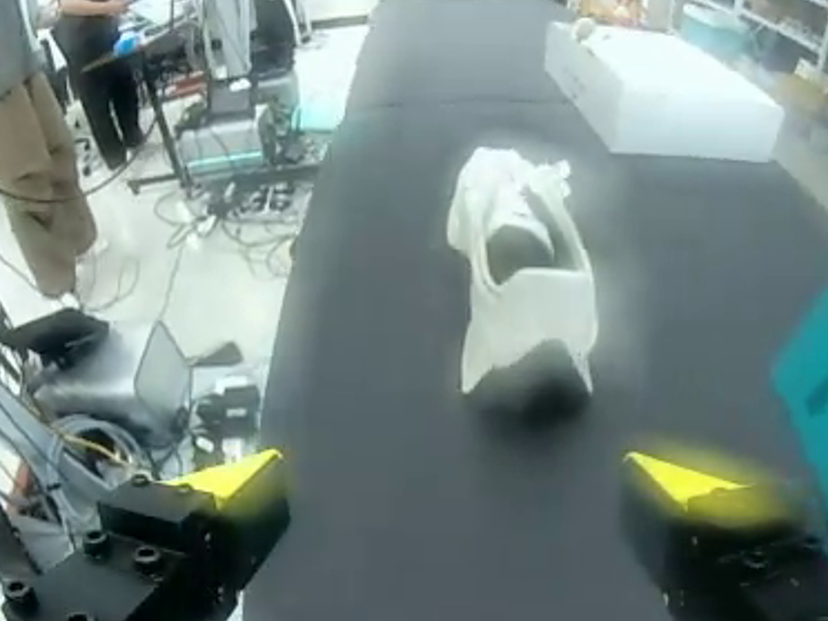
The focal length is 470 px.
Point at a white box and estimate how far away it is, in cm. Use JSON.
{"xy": [648, 94], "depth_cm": 54.1}
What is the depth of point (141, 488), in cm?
6.8
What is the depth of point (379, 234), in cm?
46.6
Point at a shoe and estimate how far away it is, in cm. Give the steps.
Location: (530, 339)
Edge pixels: (470, 286), (592, 275)
Size in pixels = sqrt((592 - 470)**2 + (286 - 275)**2) = 122 px
Actual size ~ 7.8 cm
Distance = focal length * actual size / size in pixels = 470 * 7.8 / 122 = 30.0 cm
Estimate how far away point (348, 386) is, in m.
0.337
